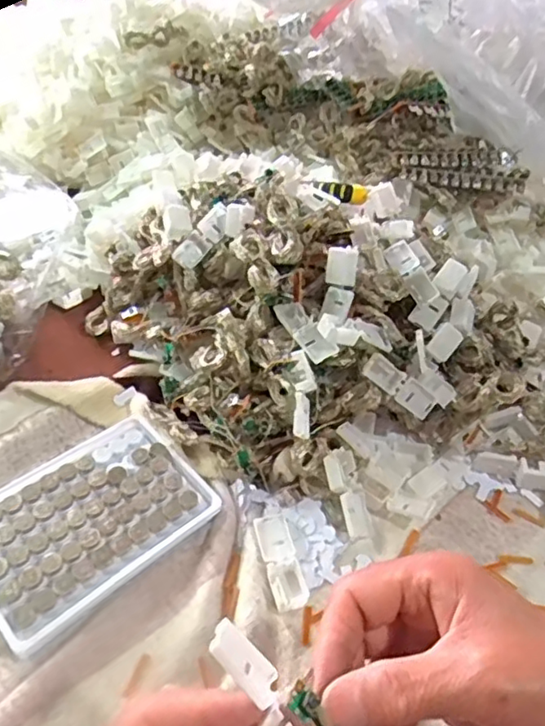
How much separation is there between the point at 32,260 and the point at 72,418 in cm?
19.4

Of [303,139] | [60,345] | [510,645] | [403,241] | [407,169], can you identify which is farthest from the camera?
[303,139]

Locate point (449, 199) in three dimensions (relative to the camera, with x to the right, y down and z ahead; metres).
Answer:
(0.168, -0.155, 0.567)

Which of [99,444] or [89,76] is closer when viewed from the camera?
[99,444]

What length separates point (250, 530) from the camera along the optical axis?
0.380 meters

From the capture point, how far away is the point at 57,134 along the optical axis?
24.30 inches

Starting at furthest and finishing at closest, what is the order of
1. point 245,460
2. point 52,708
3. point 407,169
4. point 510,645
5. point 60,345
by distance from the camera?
point 407,169 > point 60,345 > point 245,460 > point 52,708 > point 510,645

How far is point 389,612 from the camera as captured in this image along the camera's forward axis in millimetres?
236

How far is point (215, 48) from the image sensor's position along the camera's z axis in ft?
2.301

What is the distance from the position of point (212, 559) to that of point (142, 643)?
2.17 inches

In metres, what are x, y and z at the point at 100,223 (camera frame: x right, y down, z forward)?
(-0.147, -0.120, 0.530)

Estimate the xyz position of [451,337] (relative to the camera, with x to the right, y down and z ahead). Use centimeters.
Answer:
(12.6, -1.8, 42.5)

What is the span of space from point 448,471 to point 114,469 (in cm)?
22.3

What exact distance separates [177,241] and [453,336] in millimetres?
213

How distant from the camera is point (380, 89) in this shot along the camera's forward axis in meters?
0.642

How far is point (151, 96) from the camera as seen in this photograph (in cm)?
68.0

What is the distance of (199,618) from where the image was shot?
0.342 m

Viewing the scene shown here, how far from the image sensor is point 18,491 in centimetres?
37.6

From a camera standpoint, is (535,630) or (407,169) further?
(407,169)

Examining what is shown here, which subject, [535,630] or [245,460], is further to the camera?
[245,460]

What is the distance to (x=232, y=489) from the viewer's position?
39.8 cm

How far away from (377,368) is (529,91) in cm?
48.7

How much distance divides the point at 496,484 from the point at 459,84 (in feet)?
1.162
